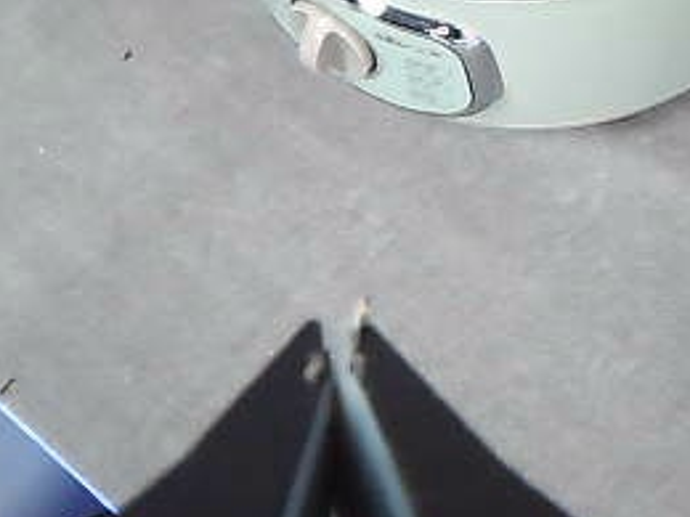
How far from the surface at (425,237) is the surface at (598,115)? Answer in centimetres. 8.8cm
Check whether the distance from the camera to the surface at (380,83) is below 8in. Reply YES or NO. NO
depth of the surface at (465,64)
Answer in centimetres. 42.9cm
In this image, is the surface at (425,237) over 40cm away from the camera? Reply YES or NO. YES
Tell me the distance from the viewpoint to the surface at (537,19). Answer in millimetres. 396mm
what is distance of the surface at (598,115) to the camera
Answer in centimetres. 47.4cm
